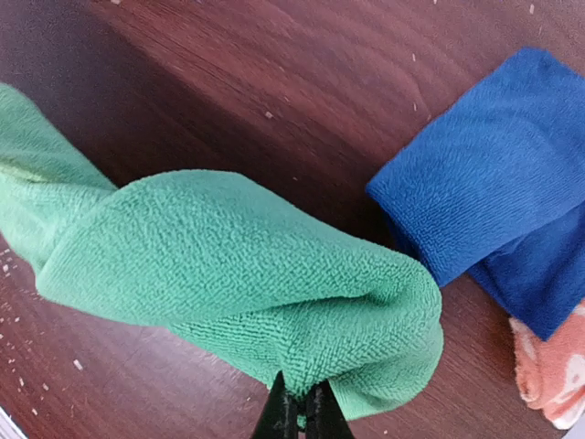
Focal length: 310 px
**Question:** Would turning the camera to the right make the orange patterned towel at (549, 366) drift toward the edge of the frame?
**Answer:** No

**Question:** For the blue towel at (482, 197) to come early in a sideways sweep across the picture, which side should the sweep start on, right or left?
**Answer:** Right

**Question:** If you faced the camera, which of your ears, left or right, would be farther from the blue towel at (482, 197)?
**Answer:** Right

